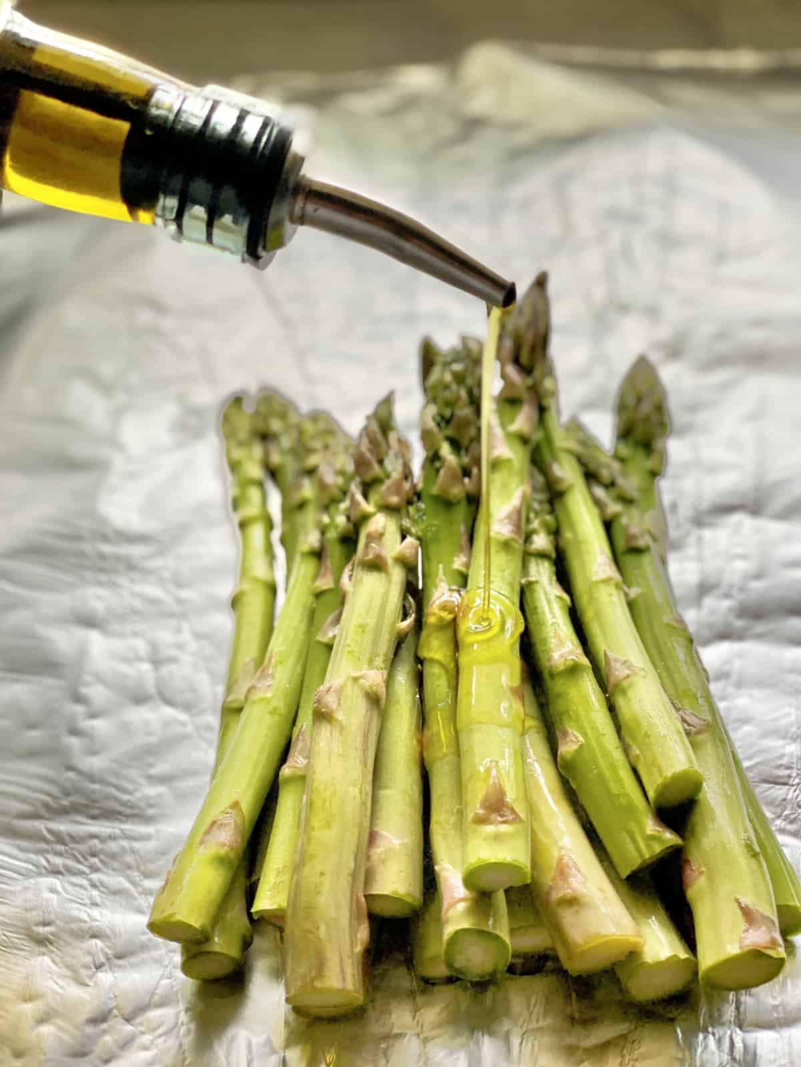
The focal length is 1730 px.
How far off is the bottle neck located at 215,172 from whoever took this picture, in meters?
Around 0.375 meters
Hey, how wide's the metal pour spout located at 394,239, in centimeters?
Around 1.0 centimeters
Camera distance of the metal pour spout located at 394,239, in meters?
Around 0.391 meters
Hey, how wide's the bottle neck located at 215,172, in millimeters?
Around 34 millimeters
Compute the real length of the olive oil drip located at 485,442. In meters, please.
Around 0.079 meters
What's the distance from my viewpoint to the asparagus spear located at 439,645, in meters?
Around 0.405 meters
